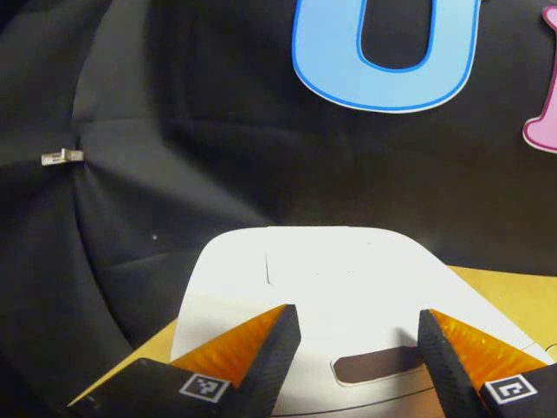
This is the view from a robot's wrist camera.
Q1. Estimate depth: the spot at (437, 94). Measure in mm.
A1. 323 mm

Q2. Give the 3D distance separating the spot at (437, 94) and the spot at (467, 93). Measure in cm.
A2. 4.7 cm

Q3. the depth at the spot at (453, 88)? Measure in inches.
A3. 12.2 in

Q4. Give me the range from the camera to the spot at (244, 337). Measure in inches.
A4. 4.6 in

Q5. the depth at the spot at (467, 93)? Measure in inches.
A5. 12.0 in

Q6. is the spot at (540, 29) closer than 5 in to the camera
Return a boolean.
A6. false

